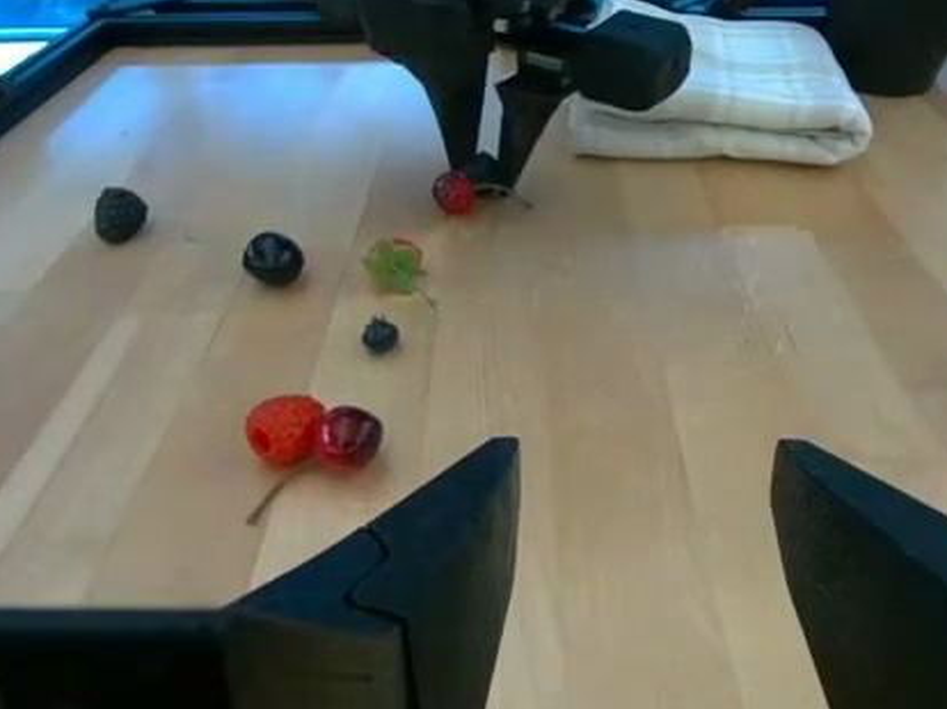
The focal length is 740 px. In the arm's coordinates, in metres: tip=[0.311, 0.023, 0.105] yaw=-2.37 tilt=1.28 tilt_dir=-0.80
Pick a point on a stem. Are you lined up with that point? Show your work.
Stem: pixel (264, 506)
Where the gripper would land, going straight down: below the image
Gap right in the image ~ -0.114 m
Gap up in the image ~ 0.085 m
Image right, in the arm's axes = (cos(yaw), sin(yaw)) = (cos(-2.37), sin(-2.37)) = (-0.717, -0.697)
Image up, in the arm's axes = (-sin(yaw), cos(yaw)) = (0.697, -0.717)
Move = gap right * image right + gap up * image up = -0.114 * (-0.717, -0.697) + 0.085 * (0.697, -0.717) = (0.141, 0.019) m
Target = tip + move = (0.311, 0.023) + (0.141, 0.019) = (0.452, 0.042) m
Distance to move = sqrt(0.141**2 + 0.019**2) = 0.142 m
Lined up (within 0.02 m)? 0.142 >= 0.02, so no
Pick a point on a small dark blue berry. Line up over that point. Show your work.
Small dark blue berry: pixel (380, 332)
Where the gripper would land, going straight down: below the image
Gap right in the image ~ -0.092 m
Gap up in the image ~ 0.166 m
Image right, in the arm's axes = (cos(yaw), sin(yaw)) = (cos(-2.37), sin(-2.37)) = (-0.717, -0.697)
Image up, in the arm's axes = (-sin(yaw), cos(yaw)) = (0.697, -0.717)
Move = gap right * image right + gap up * image up = -0.092 * (-0.717, -0.697) + 0.166 * (0.697, -0.717) = (0.182, -0.055) m
Target = tip + move = (0.311, 0.023) + (0.182, -0.055) = (0.493, -0.032) m
Distance to move = sqrt(0.182**2 + (-0.055)**2) = 0.190 m
Lined up already (within 0.02 m)? 0.190 >= 0.02, so no
